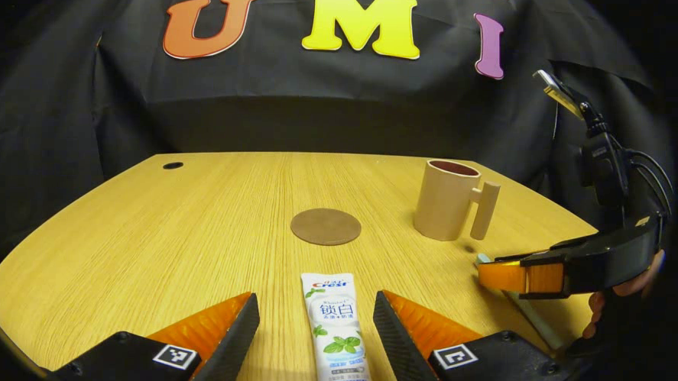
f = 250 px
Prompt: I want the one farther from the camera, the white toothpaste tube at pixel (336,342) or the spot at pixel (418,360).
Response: The white toothpaste tube at pixel (336,342).

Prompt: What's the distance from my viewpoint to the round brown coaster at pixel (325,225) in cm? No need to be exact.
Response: 32cm.

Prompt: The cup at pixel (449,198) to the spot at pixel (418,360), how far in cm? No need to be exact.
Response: 23cm.

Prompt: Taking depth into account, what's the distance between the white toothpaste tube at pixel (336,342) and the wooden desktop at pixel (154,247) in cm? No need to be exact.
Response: 24cm.

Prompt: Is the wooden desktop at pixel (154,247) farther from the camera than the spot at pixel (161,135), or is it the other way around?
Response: The spot at pixel (161,135).

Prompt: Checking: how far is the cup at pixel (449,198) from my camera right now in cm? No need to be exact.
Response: 27cm.

